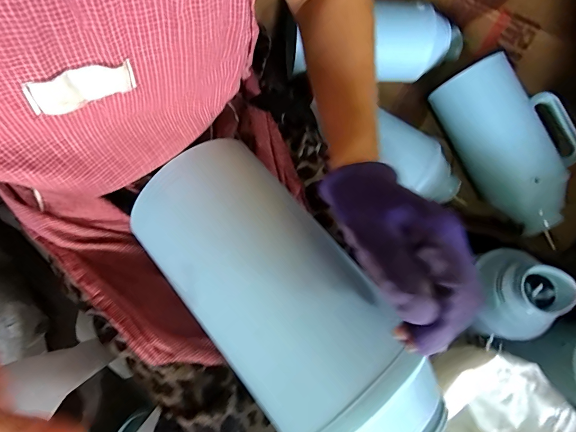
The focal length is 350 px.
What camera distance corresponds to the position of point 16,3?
6.33 inches

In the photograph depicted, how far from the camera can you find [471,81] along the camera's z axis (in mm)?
670

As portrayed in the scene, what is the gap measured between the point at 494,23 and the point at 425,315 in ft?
2.769

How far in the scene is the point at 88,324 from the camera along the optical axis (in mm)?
650

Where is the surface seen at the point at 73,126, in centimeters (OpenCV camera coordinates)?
(-14.8, -6.2, 23.4)

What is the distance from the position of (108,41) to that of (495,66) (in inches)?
27.53

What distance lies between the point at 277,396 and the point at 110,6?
29.6 centimetres

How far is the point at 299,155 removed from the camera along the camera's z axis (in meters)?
0.428

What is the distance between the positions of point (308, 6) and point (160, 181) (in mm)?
232

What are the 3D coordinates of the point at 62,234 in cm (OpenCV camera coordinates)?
(-24.4, 2.1, 36.5)

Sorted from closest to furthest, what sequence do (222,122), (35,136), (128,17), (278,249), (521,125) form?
(128,17)
(35,136)
(278,249)
(222,122)
(521,125)

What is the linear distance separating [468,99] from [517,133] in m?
0.108

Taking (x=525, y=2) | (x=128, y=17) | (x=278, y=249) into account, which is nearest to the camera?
(x=128, y=17)

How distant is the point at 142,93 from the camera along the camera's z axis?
0.807ft

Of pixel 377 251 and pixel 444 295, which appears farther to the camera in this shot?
pixel 377 251

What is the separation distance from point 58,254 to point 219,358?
212 millimetres

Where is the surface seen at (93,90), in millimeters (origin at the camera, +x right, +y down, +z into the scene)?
(-123, -79, 214)

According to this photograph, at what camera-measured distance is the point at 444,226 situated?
222 mm

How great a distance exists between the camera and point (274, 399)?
289mm

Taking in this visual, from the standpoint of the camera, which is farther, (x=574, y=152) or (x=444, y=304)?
(x=574, y=152)

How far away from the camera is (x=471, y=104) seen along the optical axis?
0.674 metres

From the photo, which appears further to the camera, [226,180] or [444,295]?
[226,180]

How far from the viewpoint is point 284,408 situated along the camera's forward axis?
11.24 inches
